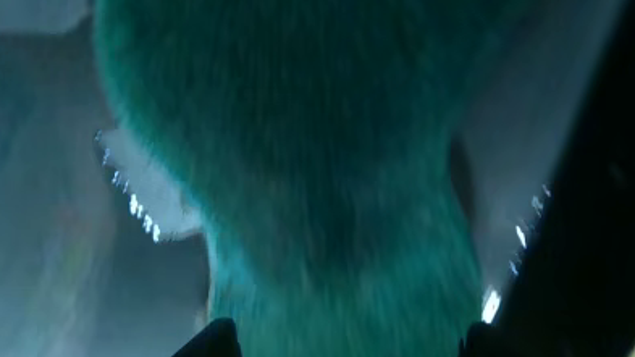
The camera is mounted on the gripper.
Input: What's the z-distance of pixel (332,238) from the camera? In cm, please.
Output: 10.0cm
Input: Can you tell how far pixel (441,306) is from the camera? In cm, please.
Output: 11.2cm
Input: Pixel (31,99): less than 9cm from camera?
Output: no
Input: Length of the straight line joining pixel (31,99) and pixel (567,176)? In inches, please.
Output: 4.8in
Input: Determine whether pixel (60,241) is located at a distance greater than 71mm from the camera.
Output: yes
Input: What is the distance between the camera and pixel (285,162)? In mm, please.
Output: 93mm
